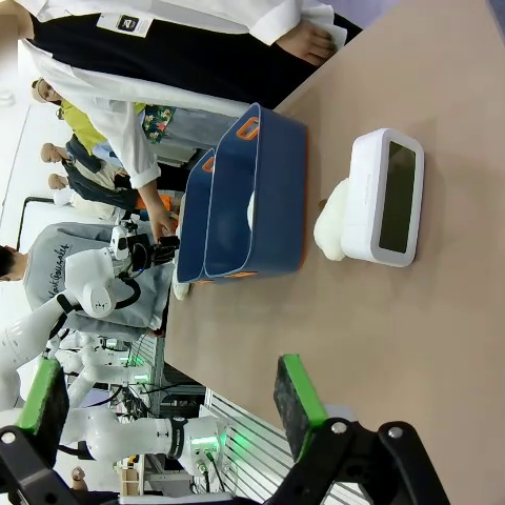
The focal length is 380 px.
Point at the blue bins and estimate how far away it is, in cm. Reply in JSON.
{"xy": [230, 210], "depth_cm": 73.7}
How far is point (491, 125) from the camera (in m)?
0.270
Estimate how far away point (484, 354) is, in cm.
26.0
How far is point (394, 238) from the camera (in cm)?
34.8
